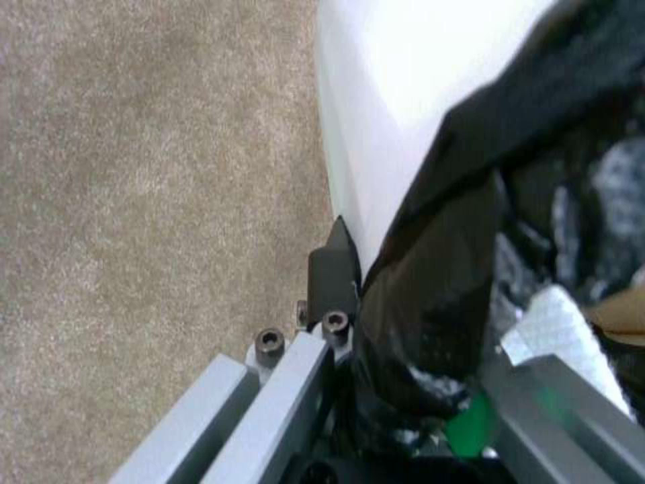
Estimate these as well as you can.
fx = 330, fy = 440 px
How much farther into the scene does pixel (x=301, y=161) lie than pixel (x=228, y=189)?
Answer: 6.5 cm
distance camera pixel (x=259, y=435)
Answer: 6.4 cm
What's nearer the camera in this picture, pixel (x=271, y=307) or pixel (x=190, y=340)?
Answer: Pixel (x=190, y=340)
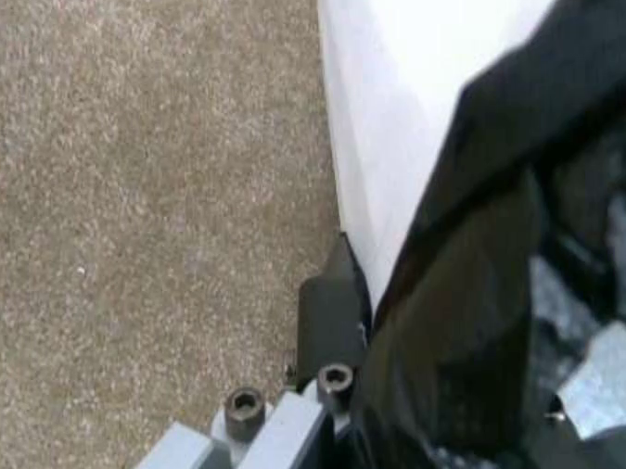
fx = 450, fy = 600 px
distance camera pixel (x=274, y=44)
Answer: 29.9 cm
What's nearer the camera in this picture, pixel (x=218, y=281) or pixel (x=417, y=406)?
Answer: Pixel (x=417, y=406)
